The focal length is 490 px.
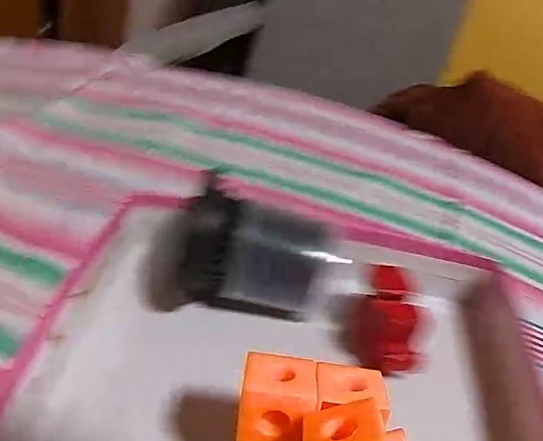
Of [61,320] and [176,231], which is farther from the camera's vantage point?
[176,231]

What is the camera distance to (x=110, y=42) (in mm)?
1261

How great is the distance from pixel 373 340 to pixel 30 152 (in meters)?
0.27

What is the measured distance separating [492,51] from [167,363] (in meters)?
0.86

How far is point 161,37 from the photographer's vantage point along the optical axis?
2.133 feet

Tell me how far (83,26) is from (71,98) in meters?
0.86

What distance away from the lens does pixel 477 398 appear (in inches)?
7.09

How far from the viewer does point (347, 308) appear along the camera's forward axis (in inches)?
8.57

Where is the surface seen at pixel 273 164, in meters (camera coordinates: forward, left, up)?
(0.329, 0.000, 0.038)

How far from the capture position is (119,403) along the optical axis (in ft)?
0.53

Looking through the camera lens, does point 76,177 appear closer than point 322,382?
No

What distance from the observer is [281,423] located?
11.9 cm

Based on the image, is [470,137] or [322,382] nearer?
[322,382]

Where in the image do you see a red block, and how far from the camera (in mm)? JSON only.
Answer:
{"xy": [390, 326], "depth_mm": 177}

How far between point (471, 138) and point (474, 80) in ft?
0.19

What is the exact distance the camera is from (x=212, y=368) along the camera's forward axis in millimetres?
181

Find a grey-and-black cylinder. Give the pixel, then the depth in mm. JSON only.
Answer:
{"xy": [248, 263], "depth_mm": 187}

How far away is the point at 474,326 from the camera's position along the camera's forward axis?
21.5cm

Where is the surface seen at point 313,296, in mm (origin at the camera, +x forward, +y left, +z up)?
(197, -17, -31)
